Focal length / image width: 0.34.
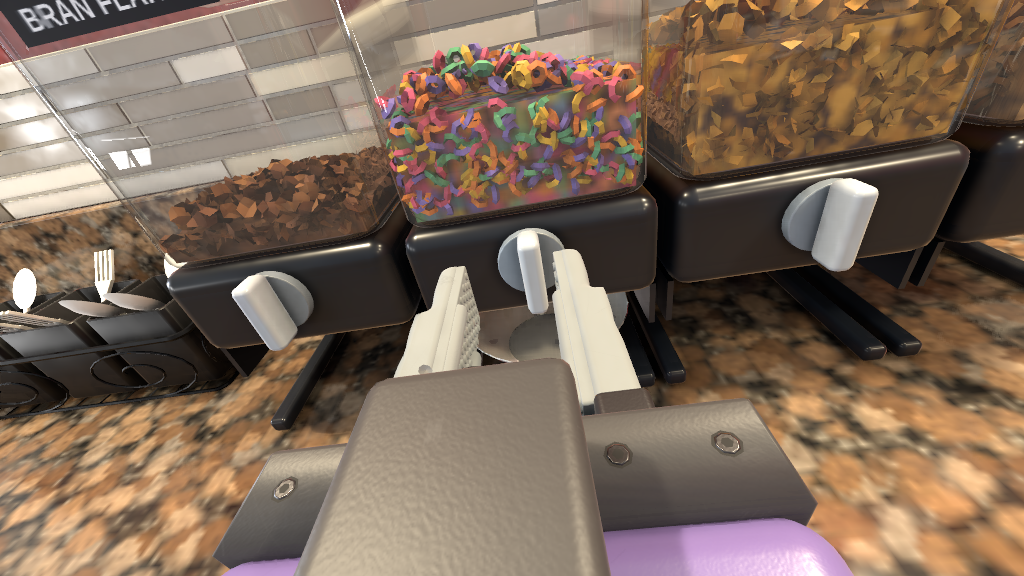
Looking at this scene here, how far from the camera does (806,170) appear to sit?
0.696ft

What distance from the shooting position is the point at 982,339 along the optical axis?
0.934 feet

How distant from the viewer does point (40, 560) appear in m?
0.27

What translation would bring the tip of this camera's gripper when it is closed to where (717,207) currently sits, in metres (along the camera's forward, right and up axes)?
(0.059, 0.117, 0.046)

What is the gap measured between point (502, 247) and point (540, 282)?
3.2 cm

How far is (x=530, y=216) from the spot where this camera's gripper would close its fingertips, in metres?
0.08

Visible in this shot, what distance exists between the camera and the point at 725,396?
0.929ft

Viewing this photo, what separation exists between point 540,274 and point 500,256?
1.19 inches

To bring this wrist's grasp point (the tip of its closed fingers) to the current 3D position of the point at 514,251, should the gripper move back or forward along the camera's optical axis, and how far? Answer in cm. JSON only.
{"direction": "forward", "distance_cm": 6.6}

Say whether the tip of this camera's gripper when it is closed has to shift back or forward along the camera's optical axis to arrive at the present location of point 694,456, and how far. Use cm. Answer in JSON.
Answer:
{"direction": "back", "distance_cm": 9.7}

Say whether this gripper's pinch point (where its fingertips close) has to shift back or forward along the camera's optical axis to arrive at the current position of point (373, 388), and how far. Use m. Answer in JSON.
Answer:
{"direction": "back", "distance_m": 0.101}

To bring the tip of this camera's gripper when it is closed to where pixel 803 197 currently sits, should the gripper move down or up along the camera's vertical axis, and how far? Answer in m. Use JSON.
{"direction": "up", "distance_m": 0.049}

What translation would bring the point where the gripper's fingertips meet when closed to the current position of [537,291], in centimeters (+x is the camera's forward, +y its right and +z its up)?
(5.6, 1.3, -0.3)

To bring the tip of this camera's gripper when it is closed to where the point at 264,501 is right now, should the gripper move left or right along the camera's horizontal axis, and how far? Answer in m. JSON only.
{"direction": "left", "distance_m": 0.046}

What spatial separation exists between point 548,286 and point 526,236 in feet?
0.14

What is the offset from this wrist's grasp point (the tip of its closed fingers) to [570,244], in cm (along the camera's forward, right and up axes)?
(7.2, 3.5, 2.6)

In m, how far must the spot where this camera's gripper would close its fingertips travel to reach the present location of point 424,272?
0.10

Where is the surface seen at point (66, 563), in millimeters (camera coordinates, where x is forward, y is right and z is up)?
(266, -313, -194)

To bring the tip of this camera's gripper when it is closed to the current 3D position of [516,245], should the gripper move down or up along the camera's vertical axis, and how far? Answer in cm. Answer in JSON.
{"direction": "up", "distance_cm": 2.4}

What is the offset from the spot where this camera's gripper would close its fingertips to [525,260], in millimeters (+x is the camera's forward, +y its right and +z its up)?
(45, 6, 14)
